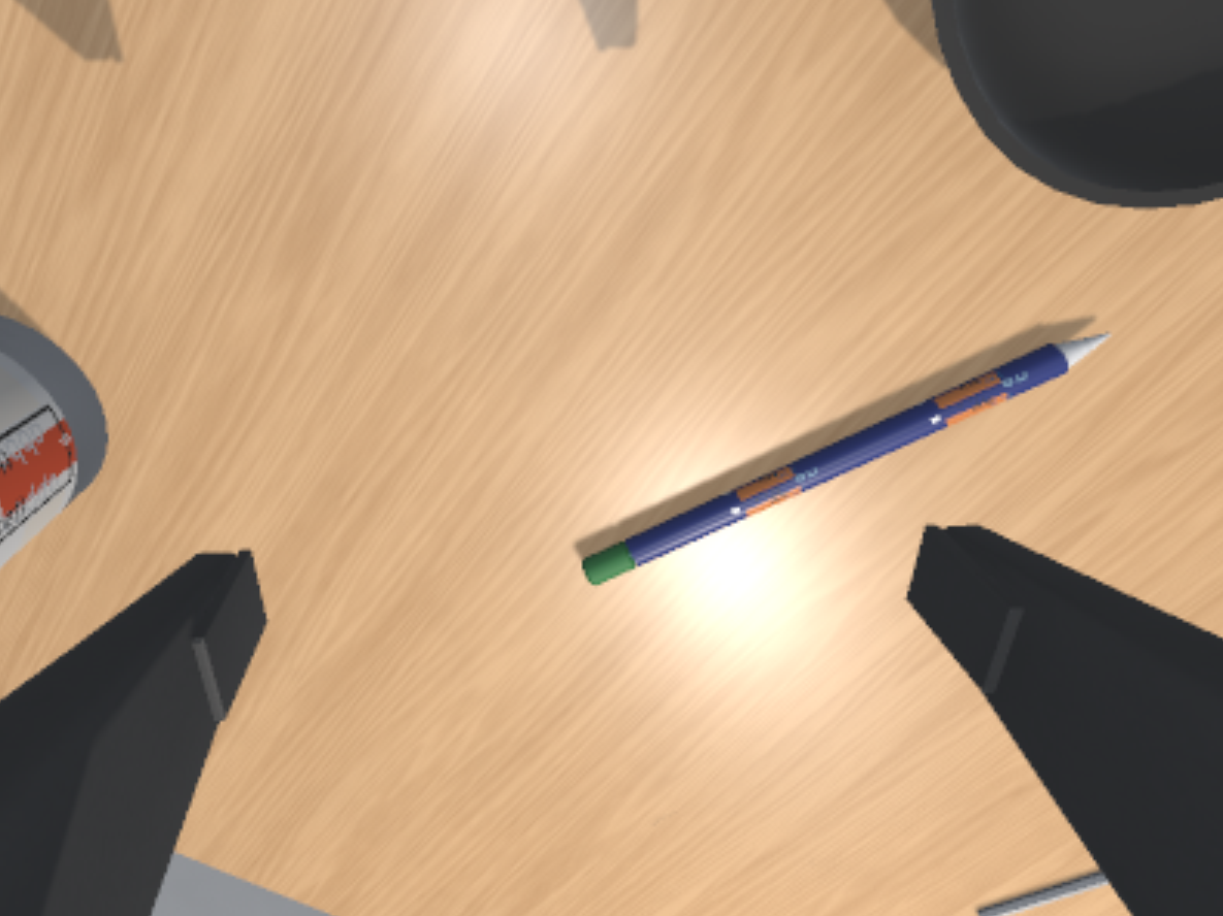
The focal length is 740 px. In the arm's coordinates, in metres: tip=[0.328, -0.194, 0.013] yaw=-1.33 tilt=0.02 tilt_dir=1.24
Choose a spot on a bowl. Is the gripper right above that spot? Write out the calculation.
Bowl: at (1125, 26)
Going straight down, the gripper lands at: (550, 361)
Gap right in the image ≈ 0.111 m
Gap up in the image ≈ 0.065 m
Image right, in the arm's axes = (cos(yaw), sin(yaw)) = (cos(-1.33), sin(-1.33)) = (0.238, -0.971)
Image up, in the arm's axes = (-sin(yaw), cos(yaw)) = (0.971, 0.238)
Move = gap right * image right + gap up * image up = 0.111 * (0.238, -0.971) + 0.065 * (0.971, 0.238) = (0.090, -0.092) m
New position = tip + move = (0.328, -0.194) + (0.090, -0.092) = (0.418, -0.286) m
Distance to move = sqrt(0.090^2 + (-0.092)^2) = 0.129 m
Lined up (within 0.02 m)? 0.129 >= 0.02, so no
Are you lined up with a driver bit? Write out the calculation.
Driver bit: at (1041, 895)
Going straight down, the gripper lands at: (550, 361)
Gap right in the image ≈ 0.173 m
Gap up in the image ≈ -0.202 m
Image right, in the arm's axes = (cos(yaw), sin(yaw)) = (cos(-1.33), sin(-1.33)) = (0.238, -0.971)
Image up, in the arm's axes = (-sin(yaw), cos(yaw)) = (0.971, 0.238)
Move = gap right * image right + gap up * image up = 0.173 * (0.238, -0.971) + (-0.202) * (0.971, 0.238) = (-0.155, -0.216) m
New position = tip + move = (0.328, -0.194) + (-0.155, -0.216) = (0.173, -0.410) m
Distance to move = sqrt((-0.155)^2 + (-0.216)^2) = 0.266 m
Lined up (within 0.02 m)? 0.266 >= 0.02, so no
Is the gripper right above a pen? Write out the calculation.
Pen: at (840, 456)
Going straight down, the gripper lands at: (550, 361)
Gap right in the image ≈ 0.069 m
Gap up in the image ≈ -0.024 m
Image right, in the arm's axes = (cos(yaw), sin(yaw)) = (cos(-1.33), sin(-1.33)) = (0.238, -0.971)
Image up, in the arm's axes = (-sin(yaw), cos(yaw)) = (0.971, 0.238)
Move = gap right * image right + gap up * image up = 0.069 * (0.238, -0.971) + (-0.024) * (0.971, 0.238) = (-0.007, -0.073) m
New position = tip + move = (0.328, -0.194) + (-0.007, -0.073) = (0.321, -0.267) m
Distance to move = sqrt((-0.007)^2 + (-0.073)^2) = 0.073 m
Lined up (within 0.02 m)? 0.073 >= 0.02, so no
